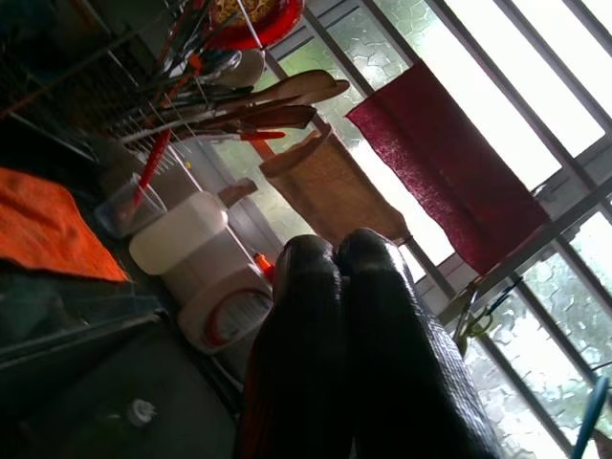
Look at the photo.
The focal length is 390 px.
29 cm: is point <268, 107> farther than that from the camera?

Yes.

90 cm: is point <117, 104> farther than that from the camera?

No.

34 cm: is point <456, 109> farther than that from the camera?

Yes.

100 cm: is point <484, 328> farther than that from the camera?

No.

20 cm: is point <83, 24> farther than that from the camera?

Yes.

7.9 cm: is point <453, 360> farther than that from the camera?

No.

